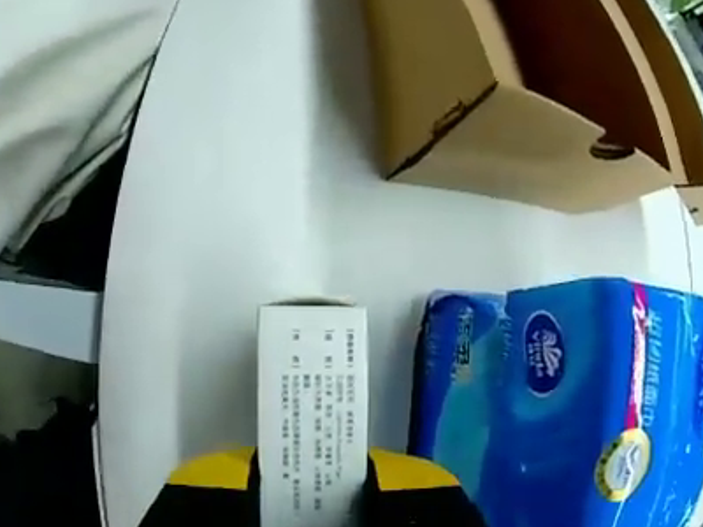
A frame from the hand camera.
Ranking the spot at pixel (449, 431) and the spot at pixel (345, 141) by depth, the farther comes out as the spot at pixel (345, 141).
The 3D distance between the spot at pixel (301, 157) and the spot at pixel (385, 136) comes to 48 millimeters.
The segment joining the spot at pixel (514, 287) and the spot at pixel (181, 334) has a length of 180 millimeters.
